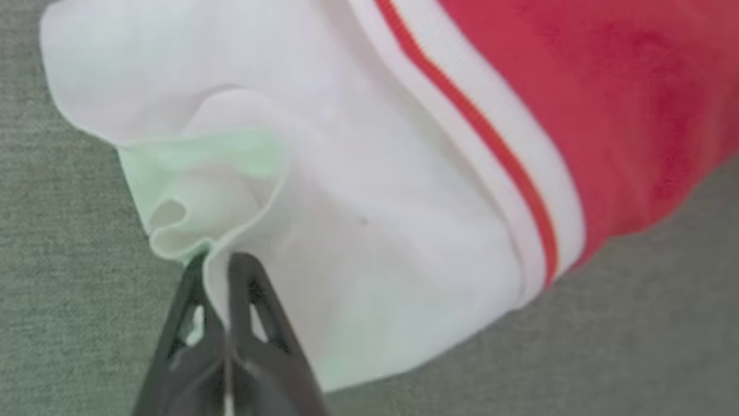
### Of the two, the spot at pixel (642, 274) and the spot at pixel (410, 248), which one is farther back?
The spot at pixel (642, 274).

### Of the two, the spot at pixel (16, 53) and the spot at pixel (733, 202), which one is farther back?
The spot at pixel (733, 202).

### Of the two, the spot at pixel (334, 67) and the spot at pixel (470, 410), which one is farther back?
The spot at pixel (470, 410).

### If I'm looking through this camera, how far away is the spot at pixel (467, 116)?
Around 12.1 cm.

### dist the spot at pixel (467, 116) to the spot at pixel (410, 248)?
Around 2.9 cm.

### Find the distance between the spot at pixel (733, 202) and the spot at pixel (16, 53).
Around 18.6 cm.

